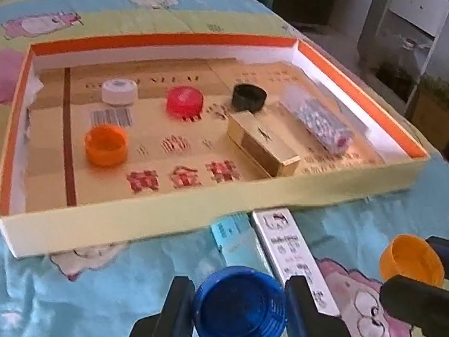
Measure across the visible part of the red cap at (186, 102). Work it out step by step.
Physical size ~ 2.9 cm
Endpoints: (166, 100), (203, 105)
Size in pixels = sqrt((203 - 166)**2 + (105 - 100)**2) = 37 px
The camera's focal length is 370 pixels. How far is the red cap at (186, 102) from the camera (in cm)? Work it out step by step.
Depth = focal length * physical size / size in pixels = 370 * 2.9 / 37 = 29.0 cm
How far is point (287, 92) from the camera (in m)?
0.322
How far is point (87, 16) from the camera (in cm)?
44.8
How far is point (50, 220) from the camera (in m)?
0.161
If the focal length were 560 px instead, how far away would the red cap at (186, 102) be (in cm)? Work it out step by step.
Depth = focal length * physical size / size in pixels = 560 * 2.9 / 37 = 43.9 cm
